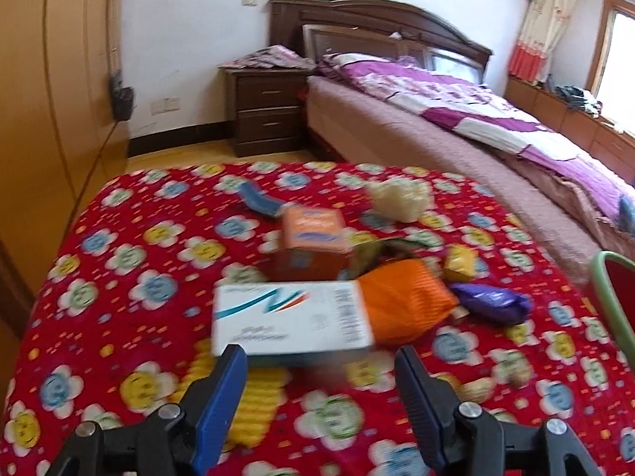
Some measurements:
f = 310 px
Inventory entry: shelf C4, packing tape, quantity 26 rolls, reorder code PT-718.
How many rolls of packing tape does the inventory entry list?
The entry lists 26 rolls of packing tape.

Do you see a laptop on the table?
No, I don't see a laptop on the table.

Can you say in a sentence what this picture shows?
It shows a white box and other small items on a red flowered tablecloth, with my two dark gripper fingers in front and a bed behind.

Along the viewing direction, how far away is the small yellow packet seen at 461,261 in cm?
about 26.2 centimetres

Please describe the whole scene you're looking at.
I'm looking at a table covered with a red cloth printed with flowers, holding a white box, an orange box, and several smaller objects in orange, yellow and purple. Behind it is a bedroom with a large bed, a dark wooden nightstand and a bright window on the right. My two dark gripper fingers reach in from the bottom.

